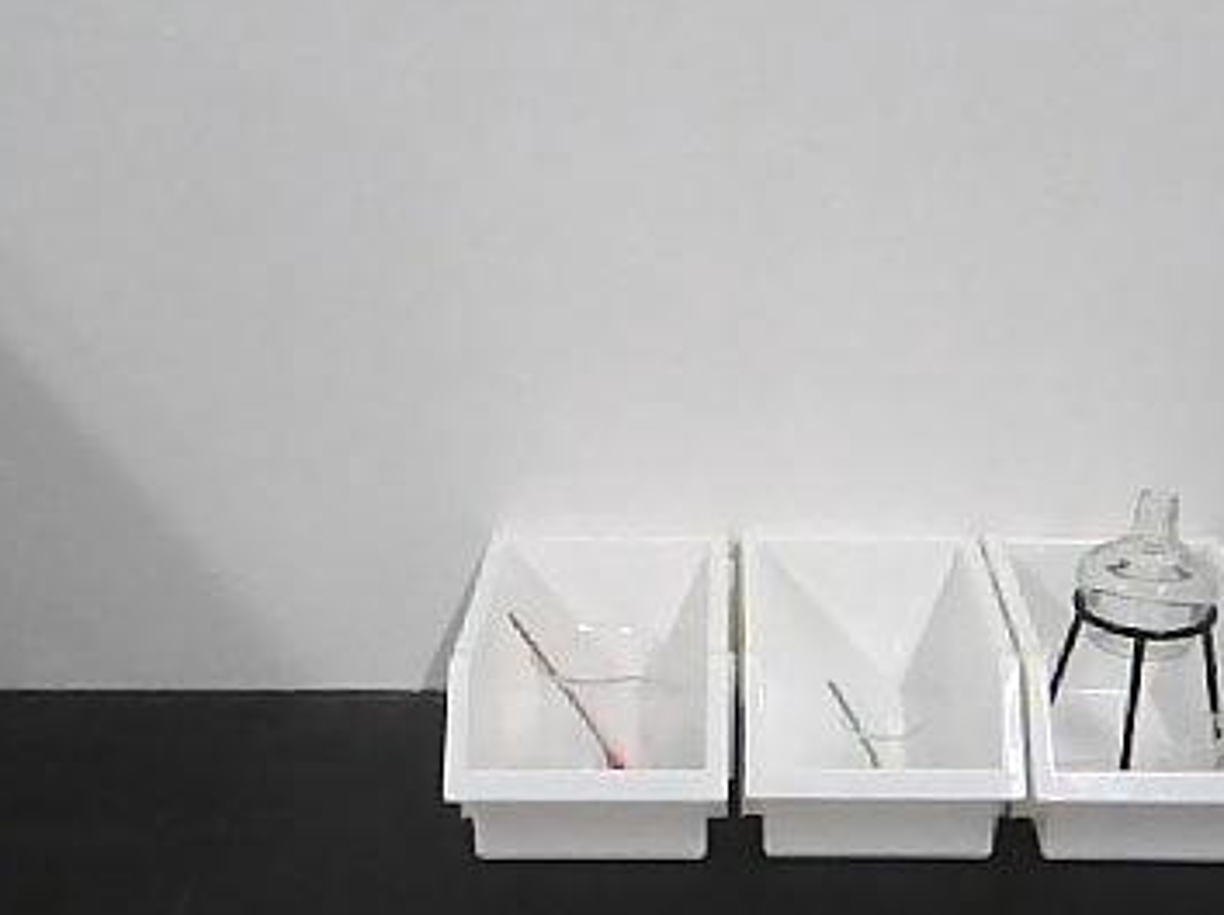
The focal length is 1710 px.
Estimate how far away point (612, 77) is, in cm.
99.0
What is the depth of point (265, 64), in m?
0.990
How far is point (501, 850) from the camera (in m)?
0.957
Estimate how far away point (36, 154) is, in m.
1.016
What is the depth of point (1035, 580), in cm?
109.6
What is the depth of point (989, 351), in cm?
105.7
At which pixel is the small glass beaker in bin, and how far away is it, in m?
(598, 656), 1.117 m
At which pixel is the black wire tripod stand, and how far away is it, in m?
(1191, 629), 1.047 m
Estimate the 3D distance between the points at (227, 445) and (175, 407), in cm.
4.0
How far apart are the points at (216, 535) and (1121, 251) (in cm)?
59.6
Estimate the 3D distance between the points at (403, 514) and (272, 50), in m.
0.288
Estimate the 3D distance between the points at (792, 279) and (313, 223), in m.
0.290
